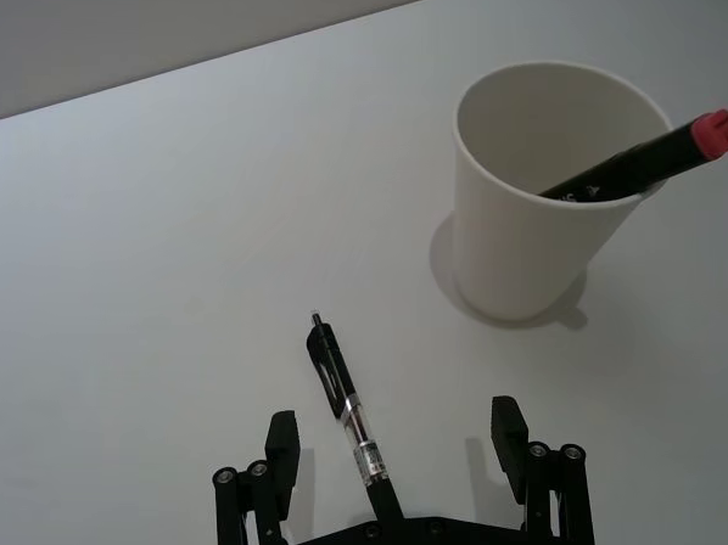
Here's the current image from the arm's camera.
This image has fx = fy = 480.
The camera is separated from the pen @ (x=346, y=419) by 23.5 centimetres.
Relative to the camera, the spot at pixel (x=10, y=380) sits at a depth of 26.0 centimetres.
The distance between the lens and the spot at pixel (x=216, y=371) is 25.9 centimetres.
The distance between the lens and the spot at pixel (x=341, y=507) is 22.4 centimetres.
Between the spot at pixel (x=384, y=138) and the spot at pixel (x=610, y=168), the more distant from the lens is the spot at pixel (x=384, y=138).
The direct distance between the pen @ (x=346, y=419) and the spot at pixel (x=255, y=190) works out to 16.9 centimetres.
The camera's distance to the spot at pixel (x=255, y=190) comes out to 32.6 centimetres.
